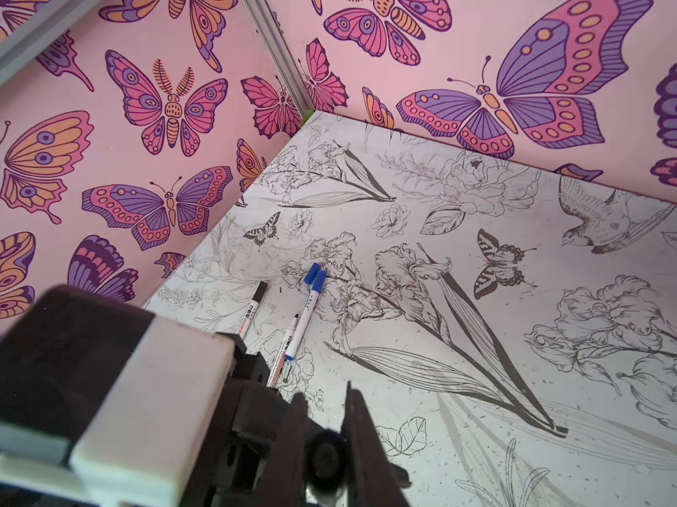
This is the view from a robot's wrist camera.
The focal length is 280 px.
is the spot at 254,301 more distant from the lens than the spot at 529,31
Yes.
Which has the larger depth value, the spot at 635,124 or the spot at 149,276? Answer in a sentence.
Depth comparison of the spot at 635,124 and the spot at 149,276: the farther is the spot at 149,276.
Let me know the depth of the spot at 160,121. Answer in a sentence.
The distance between the lens and the spot at 160,121 is 54.7 centimeters.
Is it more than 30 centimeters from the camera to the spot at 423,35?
Yes.
